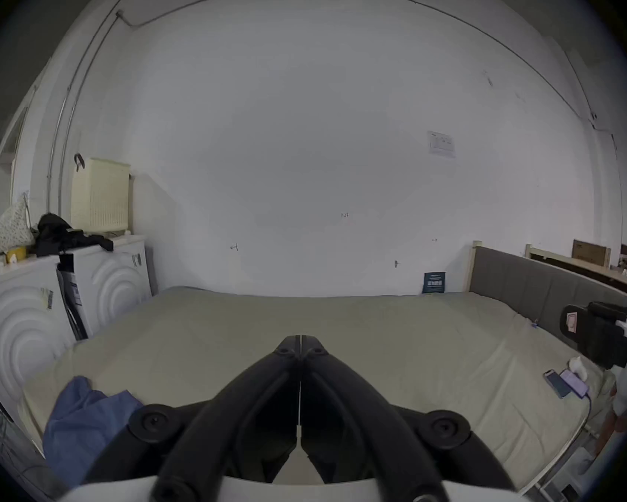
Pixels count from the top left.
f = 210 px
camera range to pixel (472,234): 121 cm
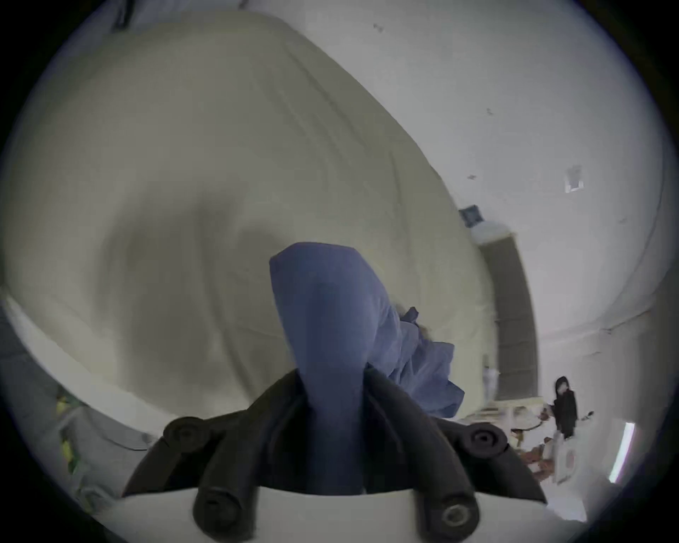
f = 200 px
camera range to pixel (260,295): 17 cm
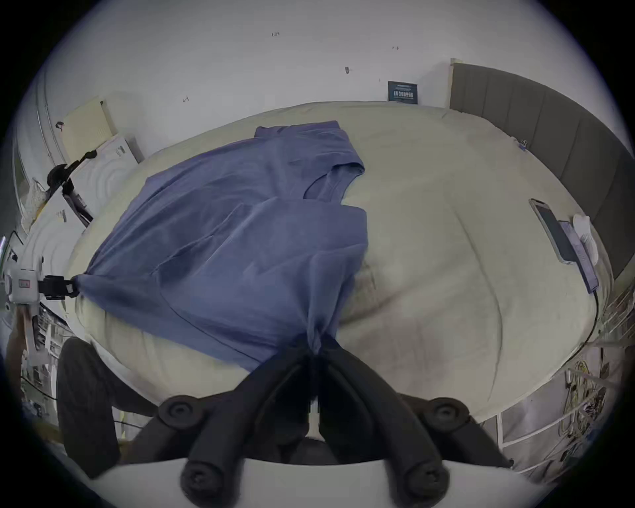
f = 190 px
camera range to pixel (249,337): 14 cm
